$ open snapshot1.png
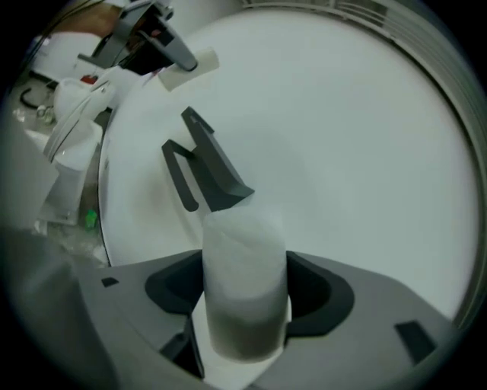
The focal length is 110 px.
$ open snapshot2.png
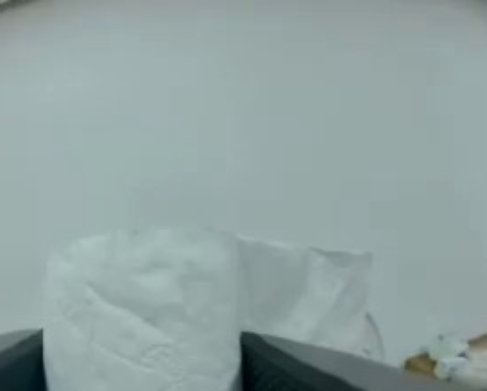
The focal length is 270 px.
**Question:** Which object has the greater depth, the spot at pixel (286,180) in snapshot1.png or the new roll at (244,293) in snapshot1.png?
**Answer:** spot at pixel (286,180) in snapshot1.png

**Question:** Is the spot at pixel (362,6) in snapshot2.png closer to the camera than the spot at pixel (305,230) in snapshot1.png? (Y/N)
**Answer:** N

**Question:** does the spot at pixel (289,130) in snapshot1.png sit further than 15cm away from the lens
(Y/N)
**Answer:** Y

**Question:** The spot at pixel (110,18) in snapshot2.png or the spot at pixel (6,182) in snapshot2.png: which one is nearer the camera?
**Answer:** spot at pixel (6,182) in snapshot2.png

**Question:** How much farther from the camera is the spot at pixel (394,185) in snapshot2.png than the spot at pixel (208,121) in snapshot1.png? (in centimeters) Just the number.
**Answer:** 83.1

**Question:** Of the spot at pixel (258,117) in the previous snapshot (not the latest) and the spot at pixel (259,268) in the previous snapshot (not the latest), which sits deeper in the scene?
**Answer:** spot at pixel (258,117) in the previous snapshot (not the latest)

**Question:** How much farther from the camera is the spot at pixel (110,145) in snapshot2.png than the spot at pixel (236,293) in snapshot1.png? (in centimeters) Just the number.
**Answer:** 88.2

